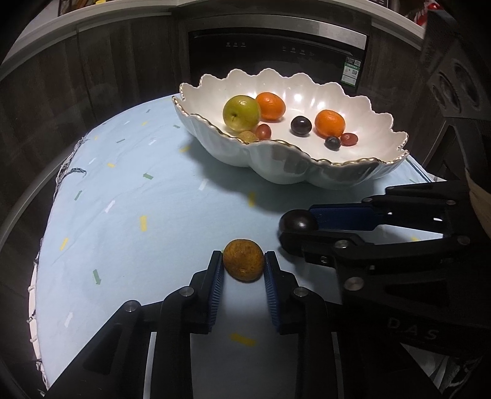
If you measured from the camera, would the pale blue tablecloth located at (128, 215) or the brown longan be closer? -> the brown longan
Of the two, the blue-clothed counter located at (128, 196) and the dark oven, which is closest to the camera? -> the blue-clothed counter
